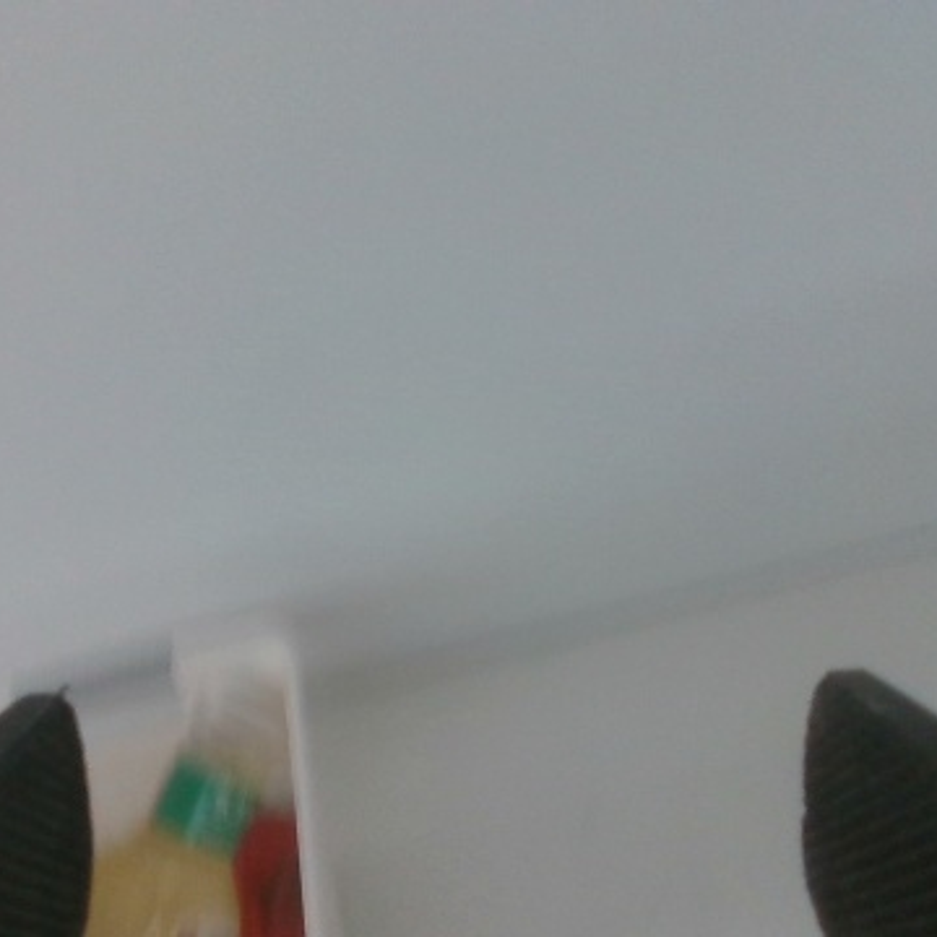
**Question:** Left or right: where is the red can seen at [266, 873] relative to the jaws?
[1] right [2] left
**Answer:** 2

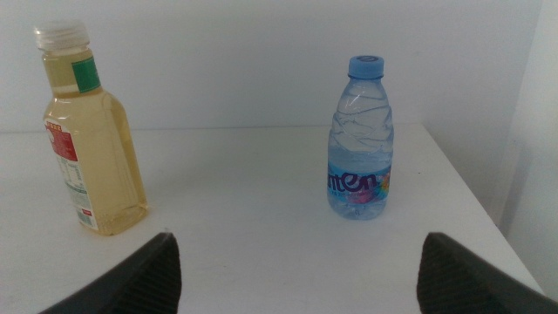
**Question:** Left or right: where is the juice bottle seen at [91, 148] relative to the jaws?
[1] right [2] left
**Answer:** 2

